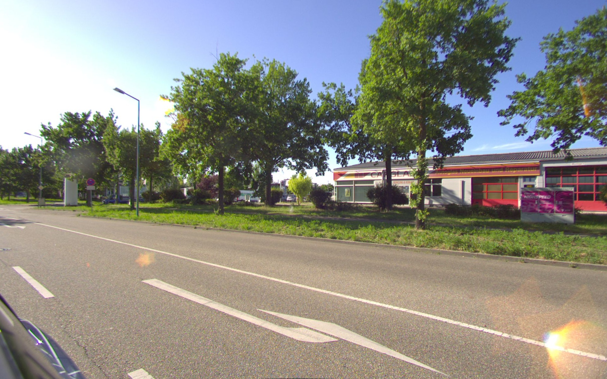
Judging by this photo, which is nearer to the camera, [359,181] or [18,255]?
[18,255]

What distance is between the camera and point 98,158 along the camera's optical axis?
3594 centimetres

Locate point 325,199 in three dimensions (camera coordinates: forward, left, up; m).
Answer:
(25.91, -2.21, -0.86)

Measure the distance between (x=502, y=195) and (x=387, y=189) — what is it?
1265 cm

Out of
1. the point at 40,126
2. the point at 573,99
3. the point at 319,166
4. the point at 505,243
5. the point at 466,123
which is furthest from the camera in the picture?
the point at 40,126

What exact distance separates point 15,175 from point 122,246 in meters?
63.6

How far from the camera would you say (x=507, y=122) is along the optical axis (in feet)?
56.8

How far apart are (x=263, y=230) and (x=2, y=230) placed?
1199 centimetres

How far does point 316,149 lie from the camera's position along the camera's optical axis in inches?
1065

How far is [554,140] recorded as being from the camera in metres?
18.5

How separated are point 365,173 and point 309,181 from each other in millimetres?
8591

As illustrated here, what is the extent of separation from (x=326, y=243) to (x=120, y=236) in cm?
818

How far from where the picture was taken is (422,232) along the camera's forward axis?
36.7 ft

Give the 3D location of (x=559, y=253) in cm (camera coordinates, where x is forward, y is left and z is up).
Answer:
(822, -679, -164)

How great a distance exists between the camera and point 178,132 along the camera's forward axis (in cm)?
1838

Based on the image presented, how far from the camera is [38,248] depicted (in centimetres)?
925

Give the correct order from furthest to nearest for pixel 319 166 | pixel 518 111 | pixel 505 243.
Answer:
1. pixel 319 166
2. pixel 518 111
3. pixel 505 243

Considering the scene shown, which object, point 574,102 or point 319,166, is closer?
point 574,102

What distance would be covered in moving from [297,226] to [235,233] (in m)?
2.89

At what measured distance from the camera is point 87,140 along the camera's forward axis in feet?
114

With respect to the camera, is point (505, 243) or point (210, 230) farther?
point (210, 230)

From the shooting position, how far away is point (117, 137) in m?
27.1

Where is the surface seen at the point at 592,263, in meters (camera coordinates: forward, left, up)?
(7.46, -6.95, -1.72)
